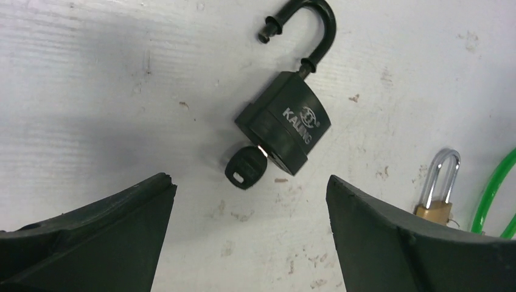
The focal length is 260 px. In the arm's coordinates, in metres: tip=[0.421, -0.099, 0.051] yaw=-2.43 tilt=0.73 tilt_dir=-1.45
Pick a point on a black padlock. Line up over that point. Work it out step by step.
Black padlock: at (283, 121)
Spot straight below the gripper: (233, 166)
Error right in the image ≈ 0.031 m
Error up in the image ≈ 0.028 m
Image right, in the arm's axes = (cos(yaw), sin(yaw)) = (cos(-2.43), sin(-2.43)) = (-0.757, -0.653)
Image up, in the arm's axes = (-sin(yaw), cos(yaw)) = (0.653, -0.757)
Move = error right × image right + error up × image up = 0.031 × (-0.757, -0.653) + 0.028 × (0.653, -0.757) = (-0.005, -0.041) m
Target = tip + move = (0.421, -0.099) + (-0.005, -0.041) = (0.416, -0.140) m
Distance to move = √((-0.005)² + (-0.041)²) = 0.041 m
Lined up to begin with (within 0.02 m)? 0.041 ≥ 0.02, so no
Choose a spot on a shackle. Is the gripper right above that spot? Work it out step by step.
Shackle: at (274, 21)
Spot straight below the gripper: (233, 166)
Error right in the image ≈ 0.032 m
Error up in the image ≈ 0.087 m
Image right, in the arm's axes = (cos(yaw), sin(yaw)) = (cos(-2.43), sin(-2.43)) = (-0.757, -0.653)
Image up, in the arm's axes = (-sin(yaw), cos(yaw)) = (0.653, -0.757)
Move = error right × image right + error up × image up = 0.032 × (-0.757, -0.653) + 0.087 × (0.653, -0.757) = (0.033, -0.087) m
Target = tip + move = (0.421, -0.099) + (0.033, -0.087) = (0.454, -0.186) m
Distance to move = √(0.033² + (-0.087)²) = 0.093 m
Lined up (within 0.02 m)? 0.093 ≥ 0.02, so no
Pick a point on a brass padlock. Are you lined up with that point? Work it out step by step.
Brass padlock: at (432, 210)
Spot straight below the gripper: (233, 166)
Error right in the image ≈ 0.251 m
Error up in the image ≈ -0.098 m
Image right, in the arm's axes = (cos(yaw), sin(yaw)) = (cos(-2.43), sin(-2.43)) = (-0.757, -0.653)
Image up, in the arm's axes = (-sin(yaw), cos(yaw)) = (0.653, -0.757)
Move = error right × image right + error up × image up = 0.251 × (-0.757, -0.653) + (-0.098) × (0.653, -0.757) = (-0.254, -0.090) m
Target = tip + move = (0.421, -0.099) + (-0.254, -0.090) = (0.167, -0.189) m
Distance to move = √((-0.254)² + (-0.090)²) = 0.269 m
Lined up (within 0.02 m)? 0.269 ≥ 0.02, so no
